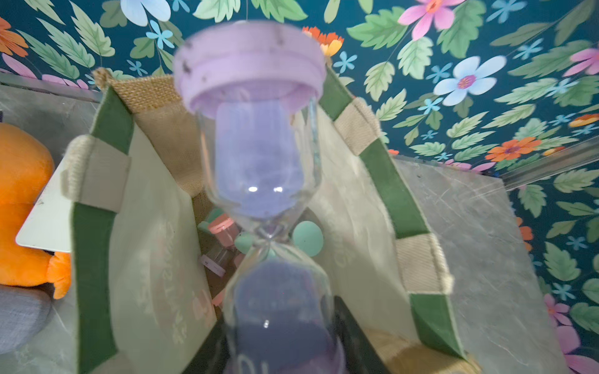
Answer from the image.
Input: which one is more distant pixel <156, 239> or pixel <118, 350>
Tell me briefly.
Output: Pixel <156, 239> is farther.
Input: Please compare the tan jute canvas bag seen at <382, 180> and pixel <518, 335> and say which is nearer to the camera. Tell me briefly.
Output: The tan jute canvas bag seen at <382, 180> is nearer.
Input: Could you check if pixel <174, 112> is closer to the camera than 10 centimetres?
Output: No.
Input: depth check: pixel <114, 331> beyond pixel <525, 80>?
Output: No.
Input: Depth to pixel <132, 273>, please. A rough figure will do. Tell me briefly.
Output: About 15 centimetres.
Input: Estimate the true distance between the tan jute canvas bag seen at <382, 180> and pixel <118, 350>. A rough figure will do. Tell me briefly.
Output: Somewhere around 21 centimetres.
